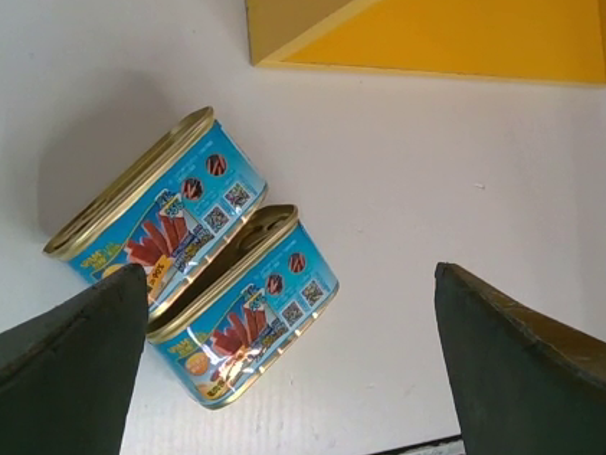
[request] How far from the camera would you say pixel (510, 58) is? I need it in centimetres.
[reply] Maybe 42.7 cm.
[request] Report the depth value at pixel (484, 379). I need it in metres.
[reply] Roughly 0.113 m from the viewpoint.
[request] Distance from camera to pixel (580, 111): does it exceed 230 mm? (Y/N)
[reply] Y.
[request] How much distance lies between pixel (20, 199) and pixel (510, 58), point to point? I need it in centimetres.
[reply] About 35.6 cm, straight-line.
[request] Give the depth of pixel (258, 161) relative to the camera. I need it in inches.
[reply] 12.9 in or so.
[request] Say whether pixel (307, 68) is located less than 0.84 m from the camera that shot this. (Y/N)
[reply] Y.
